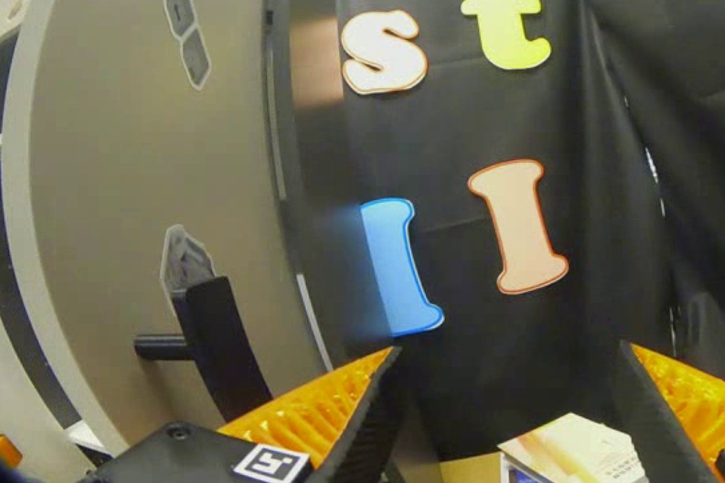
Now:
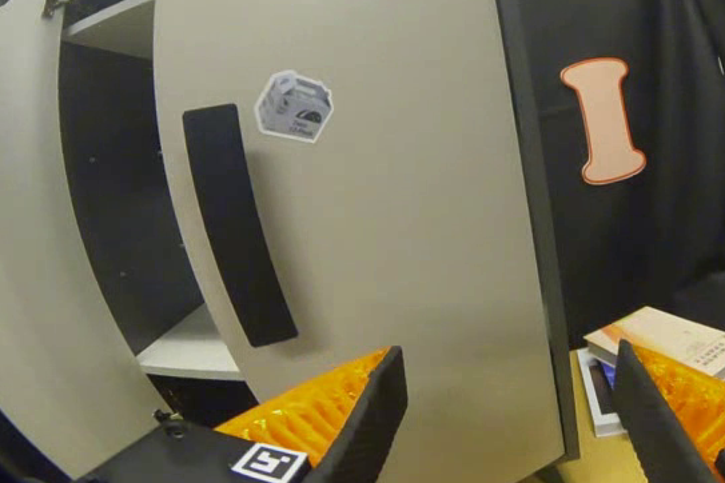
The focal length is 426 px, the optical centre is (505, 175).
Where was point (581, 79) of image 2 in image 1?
[491, 185]
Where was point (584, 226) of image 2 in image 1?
[503, 338]
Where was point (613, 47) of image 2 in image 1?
[527, 146]
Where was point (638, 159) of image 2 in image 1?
[559, 265]
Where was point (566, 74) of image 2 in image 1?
[474, 180]
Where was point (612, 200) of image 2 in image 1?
[532, 310]
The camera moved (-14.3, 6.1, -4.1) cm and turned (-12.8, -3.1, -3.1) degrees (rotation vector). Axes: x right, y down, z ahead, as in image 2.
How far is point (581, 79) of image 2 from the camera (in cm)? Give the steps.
Same point in image 1: (491, 185)
Lens distortion: too large to triangulate
Depth ≈ 87.3 cm
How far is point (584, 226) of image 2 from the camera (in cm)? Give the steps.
Same point in image 1: (503, 338)
Lens distortion: too large to triangulate
Depth ≈ 86.2 cm
